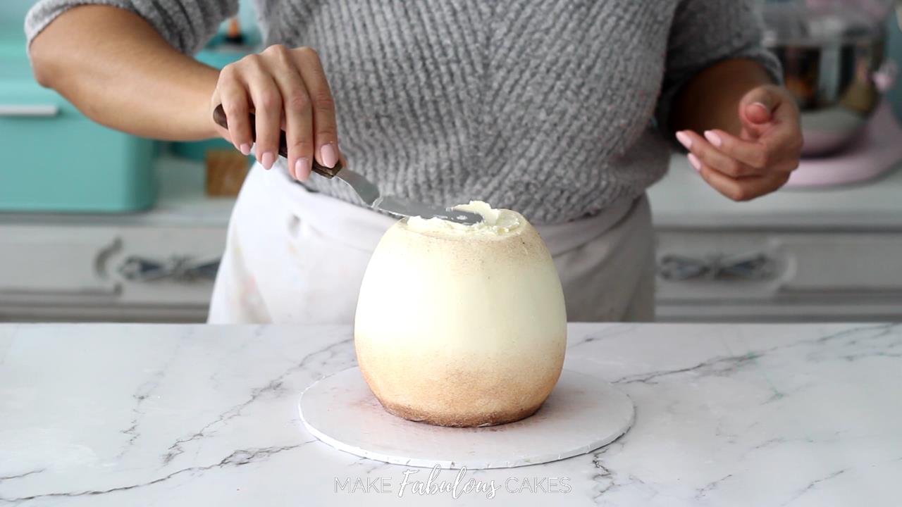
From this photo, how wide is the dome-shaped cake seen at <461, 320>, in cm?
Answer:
15.8 cm
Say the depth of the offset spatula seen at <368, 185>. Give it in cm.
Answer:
116.2 cm
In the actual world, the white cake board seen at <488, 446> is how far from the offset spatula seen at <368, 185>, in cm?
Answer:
21.8 cm
